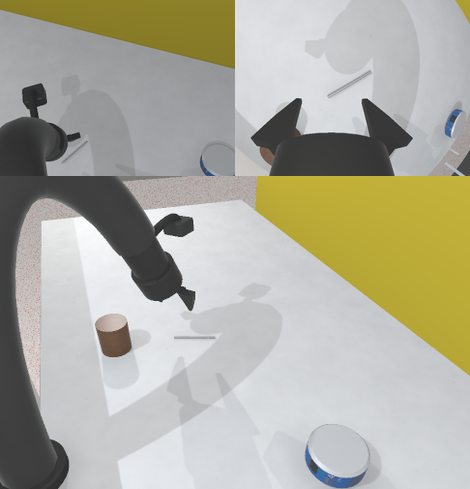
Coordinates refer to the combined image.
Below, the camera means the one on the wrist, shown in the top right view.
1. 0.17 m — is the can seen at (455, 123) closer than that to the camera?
no
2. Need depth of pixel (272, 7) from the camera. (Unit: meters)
0.153 m
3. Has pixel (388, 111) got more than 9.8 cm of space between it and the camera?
yes
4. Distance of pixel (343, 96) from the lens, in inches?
8.2 in
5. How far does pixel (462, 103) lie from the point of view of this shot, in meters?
0.305 m
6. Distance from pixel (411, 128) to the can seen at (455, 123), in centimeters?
15.0 cm
